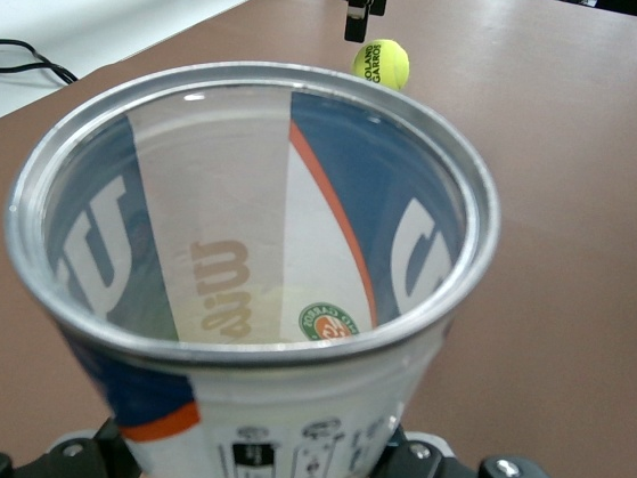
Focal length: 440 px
the ball at pixel (380, 61) L-R distance from jaws - 11.6 cm to the right
fingers to the ball at pixel (380, 61) forward along the gripper's pointing direction - 35.5 cm
claw tip to the can at pixel (260, 304) distance - 4.3 cm
